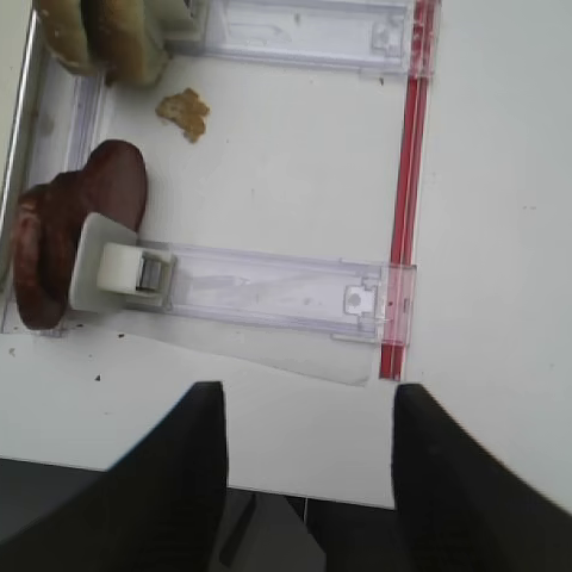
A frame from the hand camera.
offset fingertips→the meat patty at pixel 110,187, gripper frame, all three axes
Measure in inches. Left 3.2 inches, up 0.6 inches and forward 5.5 inches.
Would a 4 inches advance of the TCP along its approach vector fall short of the crumb at pixel 184,107? Yes.
The gripper must shift which way to line up with the crumb at pixel 184,107, left or right? Left.
For the crumb at pixel 184,107, give the up-or-down offset from the gripper's boresight in the wrist image. Measure in inches. Up 1.6 inches.
